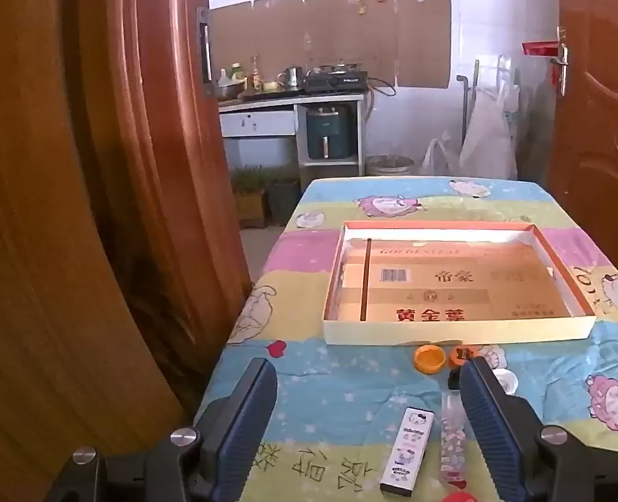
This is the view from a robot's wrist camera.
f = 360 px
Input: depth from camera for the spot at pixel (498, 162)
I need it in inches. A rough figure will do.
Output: 57
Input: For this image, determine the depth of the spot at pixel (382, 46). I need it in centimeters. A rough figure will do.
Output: 193
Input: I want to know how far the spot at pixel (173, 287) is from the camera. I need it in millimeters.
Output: 333
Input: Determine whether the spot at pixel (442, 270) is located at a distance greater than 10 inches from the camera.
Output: Yes
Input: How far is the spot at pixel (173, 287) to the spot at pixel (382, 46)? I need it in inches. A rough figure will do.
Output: 84
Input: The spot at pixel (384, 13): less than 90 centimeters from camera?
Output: No
